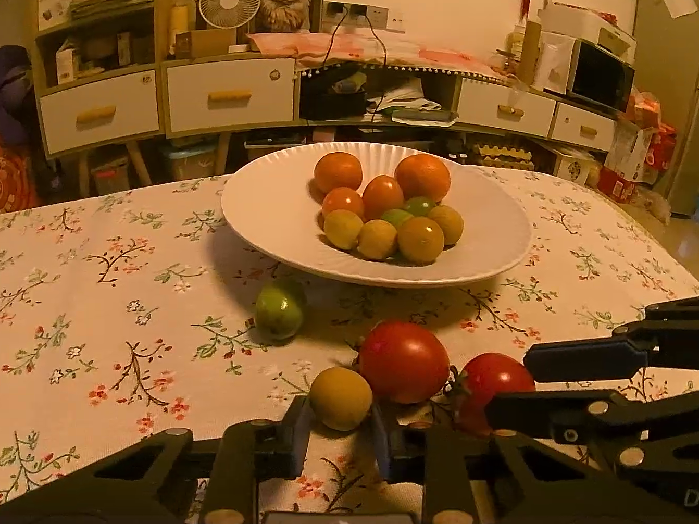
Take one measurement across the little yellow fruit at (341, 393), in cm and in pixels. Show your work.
Real span ~ 2.6 cm
Edges: (327, 428), (352, 370)
Apparent span = sqrt((352 - 327)**2 + (428 - 370)**2) = 63 px
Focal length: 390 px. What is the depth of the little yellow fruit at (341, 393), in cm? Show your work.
Distance from the camera = focal length * real span / apparent span = 390 * 2.6 / 63 = 16.1 cm
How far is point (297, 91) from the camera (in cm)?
96.9
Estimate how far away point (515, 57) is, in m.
1.156
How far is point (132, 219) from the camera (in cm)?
27.8
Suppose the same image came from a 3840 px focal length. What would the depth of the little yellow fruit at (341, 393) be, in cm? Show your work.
Distance from the camera = focal length * real span / apparent span = 3840 * 2.6 / 63 = 158.5 cm
